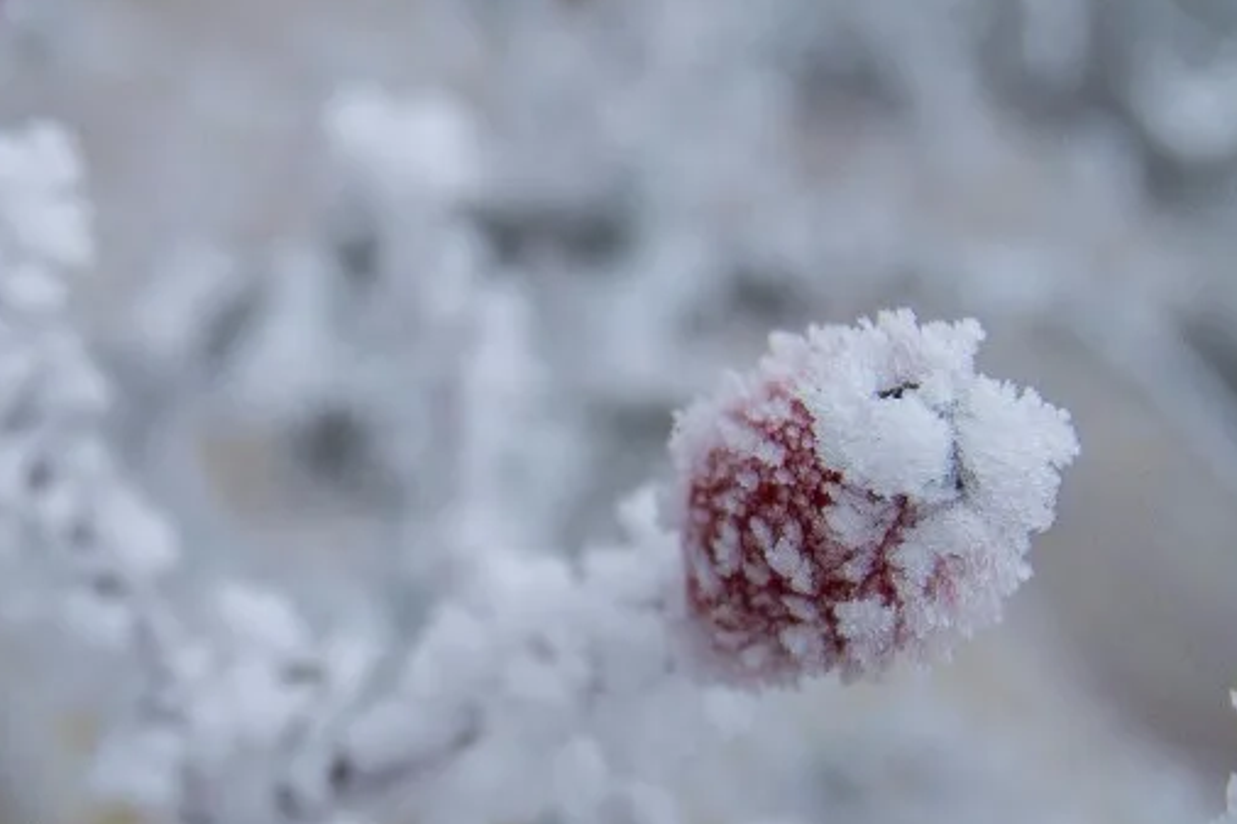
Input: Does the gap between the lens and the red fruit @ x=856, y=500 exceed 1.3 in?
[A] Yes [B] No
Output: [A]
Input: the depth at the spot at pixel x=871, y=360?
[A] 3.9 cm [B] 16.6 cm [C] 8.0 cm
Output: [C]
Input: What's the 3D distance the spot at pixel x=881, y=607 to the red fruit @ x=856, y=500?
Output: 0.4 cm
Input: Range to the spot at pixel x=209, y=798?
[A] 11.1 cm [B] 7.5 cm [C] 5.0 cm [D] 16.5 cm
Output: [A]
